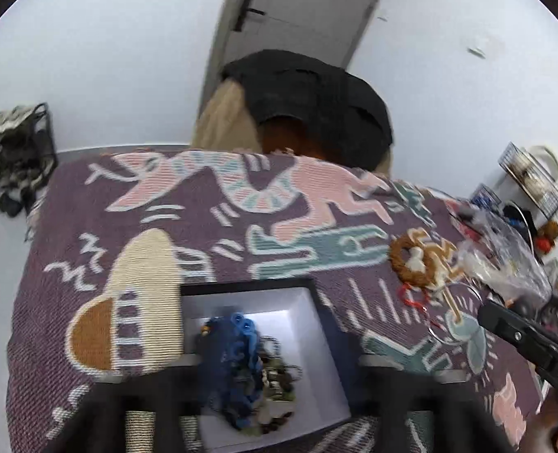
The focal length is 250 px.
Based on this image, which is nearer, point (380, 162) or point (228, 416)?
point (228, 416)

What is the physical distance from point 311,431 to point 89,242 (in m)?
0.261

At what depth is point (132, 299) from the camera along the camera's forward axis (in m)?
0.188

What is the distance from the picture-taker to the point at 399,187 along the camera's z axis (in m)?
0.479

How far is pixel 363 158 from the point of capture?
2.028 feet

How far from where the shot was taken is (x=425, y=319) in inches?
10.81

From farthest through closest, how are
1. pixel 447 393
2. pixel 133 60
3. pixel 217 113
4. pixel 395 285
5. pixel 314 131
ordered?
pixel 133 60 → pixel 314 131 → pixel 217 113 → pixel 395 285 → pixel 447 393

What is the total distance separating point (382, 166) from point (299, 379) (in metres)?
0.627

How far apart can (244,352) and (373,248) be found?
0.785 ft

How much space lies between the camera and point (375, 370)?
6.5cm

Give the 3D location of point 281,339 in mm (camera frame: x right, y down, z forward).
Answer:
(2, 99, 205)

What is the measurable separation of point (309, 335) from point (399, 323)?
14.0 cm

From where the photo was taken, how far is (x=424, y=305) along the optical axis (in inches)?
11.47

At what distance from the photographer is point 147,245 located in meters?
0.231

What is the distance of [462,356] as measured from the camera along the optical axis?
24.6cm

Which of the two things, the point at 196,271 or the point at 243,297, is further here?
the point at 196,271

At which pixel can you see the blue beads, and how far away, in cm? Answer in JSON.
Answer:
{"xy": [235, 356], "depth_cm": 16.4}

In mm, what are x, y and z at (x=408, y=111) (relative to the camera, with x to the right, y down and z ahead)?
(647, -597, 1062)
